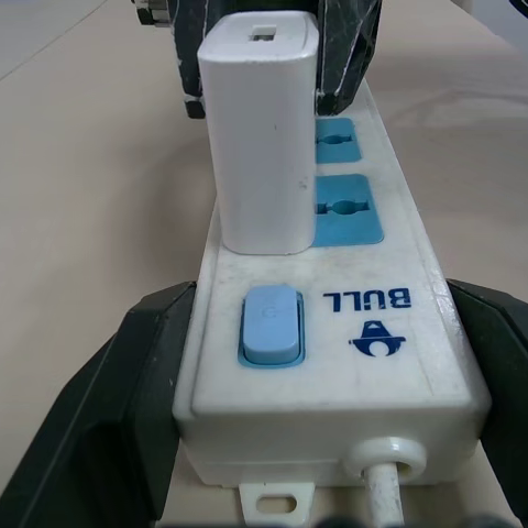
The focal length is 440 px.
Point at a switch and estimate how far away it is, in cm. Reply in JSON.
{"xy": [271, 322], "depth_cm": 8.4}
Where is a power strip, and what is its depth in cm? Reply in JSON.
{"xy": [386, 314], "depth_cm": 8.8}
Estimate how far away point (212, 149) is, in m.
0.088
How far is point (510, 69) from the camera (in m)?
0.270
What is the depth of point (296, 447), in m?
0.083
